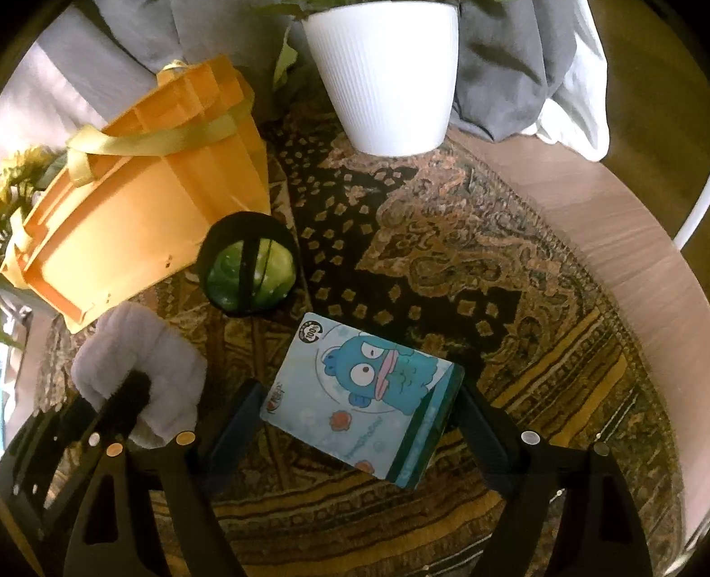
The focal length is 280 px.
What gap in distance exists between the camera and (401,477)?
0.082 metres

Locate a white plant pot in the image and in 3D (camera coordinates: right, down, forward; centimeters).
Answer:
(385,71), at (2.4, -17.4, 17.2)

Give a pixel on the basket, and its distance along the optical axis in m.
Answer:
(141, 188), 0.143 m

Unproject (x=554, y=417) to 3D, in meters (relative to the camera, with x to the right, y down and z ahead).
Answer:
(0.103, 0.065, 0.104)

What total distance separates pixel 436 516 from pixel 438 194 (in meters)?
0.216

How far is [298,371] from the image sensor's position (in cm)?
10.8

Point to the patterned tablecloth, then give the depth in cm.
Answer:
(511, 274), 15.6 cm

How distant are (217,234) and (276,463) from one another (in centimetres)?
12.7

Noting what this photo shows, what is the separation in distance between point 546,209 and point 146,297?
35.8 cm

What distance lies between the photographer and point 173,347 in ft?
0.390

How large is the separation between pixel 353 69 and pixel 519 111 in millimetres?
186

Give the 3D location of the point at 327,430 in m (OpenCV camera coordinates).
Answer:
(-0.010, 0.052, 0.094)

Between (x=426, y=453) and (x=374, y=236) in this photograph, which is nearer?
(x=426, y=453)

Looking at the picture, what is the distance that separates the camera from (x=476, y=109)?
0.246 m

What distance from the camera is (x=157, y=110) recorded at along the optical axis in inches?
4.03

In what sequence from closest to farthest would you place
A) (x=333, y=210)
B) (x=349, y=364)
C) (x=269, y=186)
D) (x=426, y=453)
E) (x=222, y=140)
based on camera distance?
(x=426, y=453) < (x=349, y=364) < (x=222, y=140) < (x=333, y=210) < (x=269, y=186)

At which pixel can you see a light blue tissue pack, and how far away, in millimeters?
[362, 396], 98 millimeters

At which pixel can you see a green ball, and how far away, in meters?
(250, 270), 0.132 meters

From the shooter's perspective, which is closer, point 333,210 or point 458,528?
point 458,528

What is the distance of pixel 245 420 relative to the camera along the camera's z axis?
0.089 m

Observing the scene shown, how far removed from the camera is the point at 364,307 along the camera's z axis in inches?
6.36

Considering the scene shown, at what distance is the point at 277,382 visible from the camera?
10.6cm
